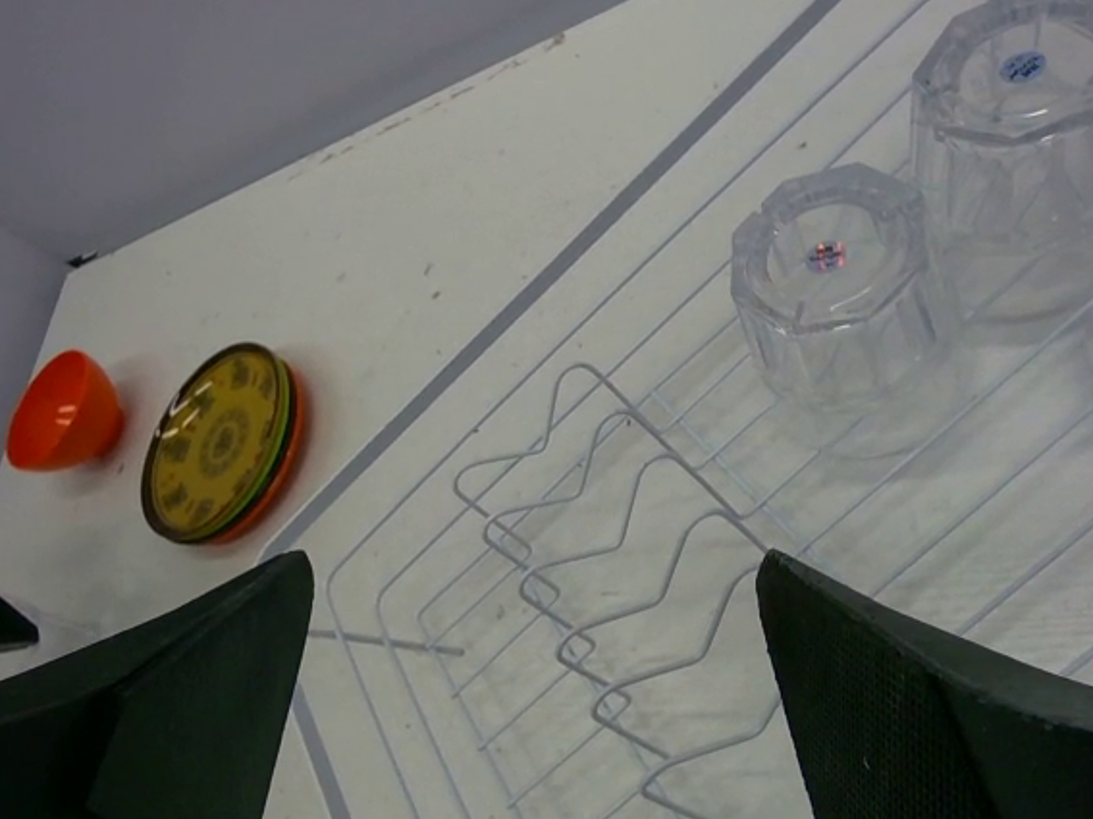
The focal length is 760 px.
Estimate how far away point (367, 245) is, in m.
0.582
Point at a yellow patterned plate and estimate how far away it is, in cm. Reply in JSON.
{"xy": [222, 426], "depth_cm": 55.4}
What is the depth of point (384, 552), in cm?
45.5
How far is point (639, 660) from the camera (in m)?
0.349
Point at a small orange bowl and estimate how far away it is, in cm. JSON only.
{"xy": [68, 415], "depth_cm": 67.0}
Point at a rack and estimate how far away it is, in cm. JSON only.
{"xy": [583, 748], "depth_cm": 34.7}
